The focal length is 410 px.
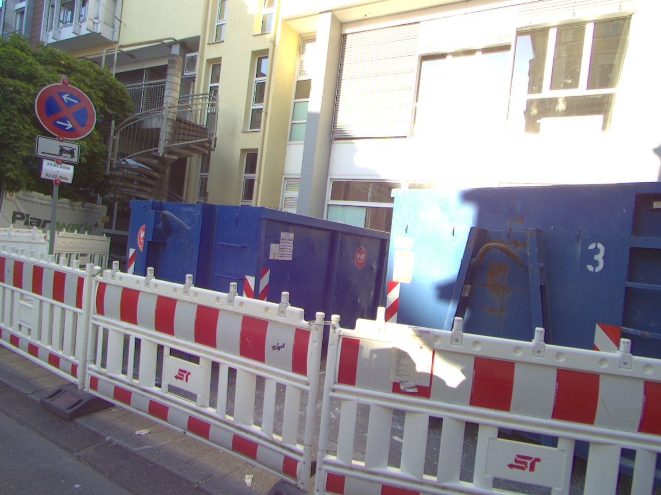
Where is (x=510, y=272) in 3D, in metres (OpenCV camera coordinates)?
(1.46, 0.20, 3.29)

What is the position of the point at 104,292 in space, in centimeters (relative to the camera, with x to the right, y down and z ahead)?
(-482, 92, 871)

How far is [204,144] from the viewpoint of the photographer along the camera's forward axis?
1037 cm

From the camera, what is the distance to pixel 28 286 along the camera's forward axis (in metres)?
3.87

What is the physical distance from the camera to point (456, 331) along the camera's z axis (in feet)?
11.3

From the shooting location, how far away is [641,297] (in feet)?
9.30

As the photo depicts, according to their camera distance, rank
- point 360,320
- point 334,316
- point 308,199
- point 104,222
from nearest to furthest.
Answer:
point 334,316
point 360,320
point 308,199
point 104,222

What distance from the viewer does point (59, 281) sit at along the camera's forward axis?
11.7 ft

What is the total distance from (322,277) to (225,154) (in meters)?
8.88

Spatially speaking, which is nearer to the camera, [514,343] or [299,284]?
[514,343]

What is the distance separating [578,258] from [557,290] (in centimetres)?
27

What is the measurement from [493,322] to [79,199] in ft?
34.7

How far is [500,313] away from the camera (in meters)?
3.33

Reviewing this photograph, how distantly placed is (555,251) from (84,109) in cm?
517

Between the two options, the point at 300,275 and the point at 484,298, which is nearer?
the point at 484,298

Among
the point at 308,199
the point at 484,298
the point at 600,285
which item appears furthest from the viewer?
the point at 308,199

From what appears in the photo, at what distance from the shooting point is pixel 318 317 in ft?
16.1

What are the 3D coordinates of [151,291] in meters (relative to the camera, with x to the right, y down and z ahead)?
(-2.15, 0.51, 4.92)

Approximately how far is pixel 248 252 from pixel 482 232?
2.18 meters

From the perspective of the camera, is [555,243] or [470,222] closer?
[555,243]

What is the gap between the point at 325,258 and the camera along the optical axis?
492cm

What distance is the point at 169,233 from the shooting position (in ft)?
15.9

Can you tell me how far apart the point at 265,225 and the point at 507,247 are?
7.23 m
